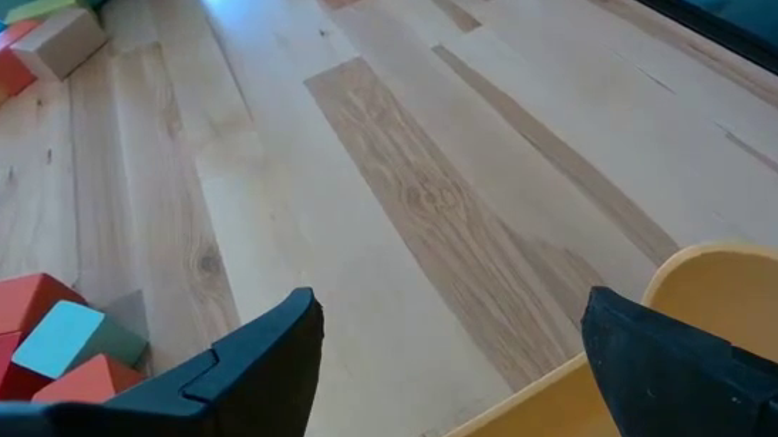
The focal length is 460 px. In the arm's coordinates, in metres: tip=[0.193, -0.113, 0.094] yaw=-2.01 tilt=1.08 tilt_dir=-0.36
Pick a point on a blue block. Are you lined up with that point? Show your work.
Blue block: pixel (74, 335)
Spot straight below the gripper: (471, 434)
Offset right in the picture ≈ -0.162 m
Offset up in the picture ≈ 0.036 m
Picture right, in the arm's axes = (cos(yaw), sin(yaw)) = (cos(-2.01), sin(-2.01)) = (-0.425, -0.905)
Picture up, in the arm's axes = (-sin(yaw), cos(yaw)) = (0.905, -0.425)
Move = offset right × picture right + offset up × picture up = -0.162 × (-0.425, -0.905) + 0.036 × (0.905, -0.425) = (0.101, 0.131) m
Target = tip + move = (0.193, -0.113) + (0.101, 0.131) = (0.294, 0.018) m
Distance to move = √(0.101² + 0.131²) = 0.165 m
Lined up (within 0.02 m)? 0.165 ≥ 0.02, so no
